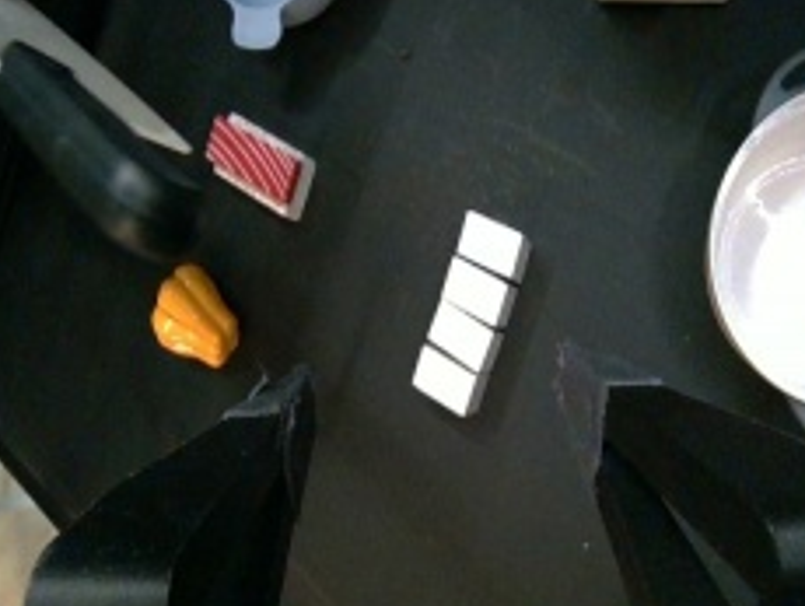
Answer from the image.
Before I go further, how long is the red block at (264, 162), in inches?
3.8 inches

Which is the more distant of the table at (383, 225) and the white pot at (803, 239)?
the table

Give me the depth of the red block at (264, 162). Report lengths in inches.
17.9 inches

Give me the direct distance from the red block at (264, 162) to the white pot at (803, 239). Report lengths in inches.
15.1 inches

